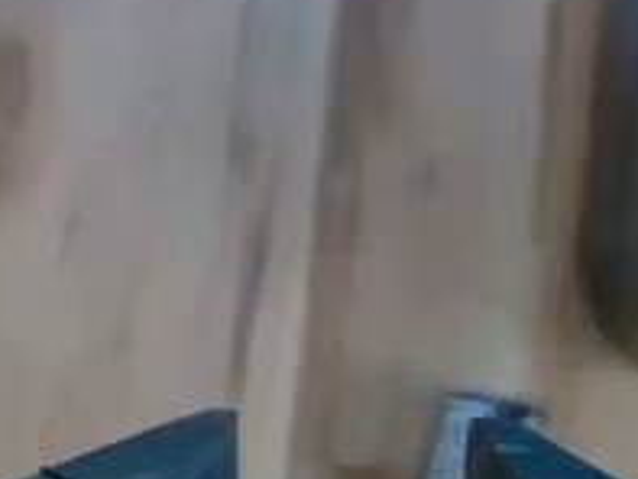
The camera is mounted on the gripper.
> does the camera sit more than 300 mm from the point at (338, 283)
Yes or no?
No.
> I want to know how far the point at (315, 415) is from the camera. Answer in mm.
200 mm.
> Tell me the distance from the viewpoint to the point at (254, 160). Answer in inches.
8.1 in.
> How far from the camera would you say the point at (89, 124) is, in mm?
200 mm.
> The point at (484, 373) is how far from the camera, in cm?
20.8 cm.
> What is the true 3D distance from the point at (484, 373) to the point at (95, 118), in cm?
9.0 cm.
